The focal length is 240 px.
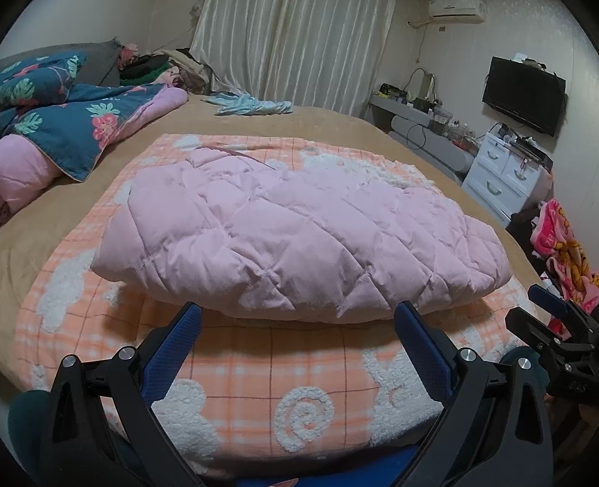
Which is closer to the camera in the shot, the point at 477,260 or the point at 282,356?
the point at 282,356

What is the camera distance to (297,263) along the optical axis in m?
0.203

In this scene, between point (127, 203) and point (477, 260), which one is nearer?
point (127, 203)

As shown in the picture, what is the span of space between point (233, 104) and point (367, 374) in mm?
1304

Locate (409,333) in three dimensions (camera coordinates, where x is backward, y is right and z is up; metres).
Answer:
(-0.094, 0.050, -0.041)

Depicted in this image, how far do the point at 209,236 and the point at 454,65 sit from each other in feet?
9.454

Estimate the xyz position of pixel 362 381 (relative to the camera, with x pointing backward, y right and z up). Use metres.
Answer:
(-0.225, 0.070, -0.153)

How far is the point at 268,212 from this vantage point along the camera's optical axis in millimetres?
237

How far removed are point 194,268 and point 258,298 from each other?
5.8cm

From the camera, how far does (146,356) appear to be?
65mm

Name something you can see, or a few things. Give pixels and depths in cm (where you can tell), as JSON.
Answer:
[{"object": "blue floral duvet", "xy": [78, 114]}, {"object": "light blue garment", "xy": [251, 105], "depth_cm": 112.3}, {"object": "pink quilted jacket", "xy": [297, 233], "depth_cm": 21.8}, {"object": "pink patterned cloth", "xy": [562, 245]}, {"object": "TV", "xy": [523, 95]}, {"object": "orange-and-white plaid blanket", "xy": [258, 379], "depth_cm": 20.7}]

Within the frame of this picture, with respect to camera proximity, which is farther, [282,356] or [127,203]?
[282,356]

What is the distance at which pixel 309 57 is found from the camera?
2115 mm

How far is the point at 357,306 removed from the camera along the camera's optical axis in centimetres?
22.2

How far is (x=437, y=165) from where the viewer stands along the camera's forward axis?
162.4 centimetres

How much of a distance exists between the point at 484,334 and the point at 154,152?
0.888m

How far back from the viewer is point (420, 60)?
201.5 cm

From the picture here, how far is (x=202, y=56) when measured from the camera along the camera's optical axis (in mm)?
1823
